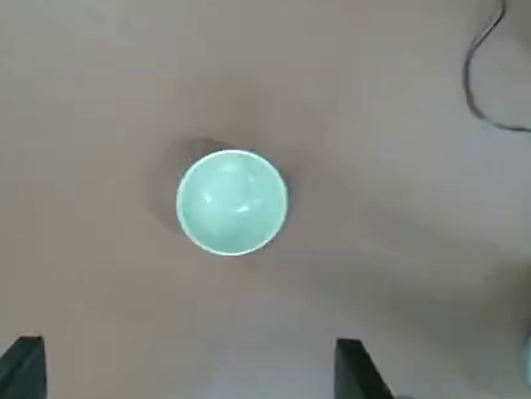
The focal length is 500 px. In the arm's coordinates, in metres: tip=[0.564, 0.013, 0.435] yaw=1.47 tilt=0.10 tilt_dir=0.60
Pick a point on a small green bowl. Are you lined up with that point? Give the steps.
Small green bowl: at (232, 203)
Where the gripper would land: (193, 153)
Gap right in the image ≈ 0.044 m
Gap up in the image ≈ -0.060 m
Image right, in the arm's axes = (cos(yaw), sin(yaw)) = (cos(1.47), sin(1.47)) = (0.101, 0.995)
Image up, in the arm's axes = (-sin(yaw), cos(yaw)) = (-0.995, 0.101)
Move = gap right × image right + gap up × image up = 0.044 × (0.101, 0.995) + (-0.060) × (-0.995, 0.101) = (0.064, 0.038) m
New position = tip + move = (0.564, 0.013) + (0.064, 0.038) = (0.628, 0.051) m
Length of the move = √(0.064² + 0.038²) = 0.074 m
Lined up (within 0.02 m)? 0.074 ≥ 0.02, so no
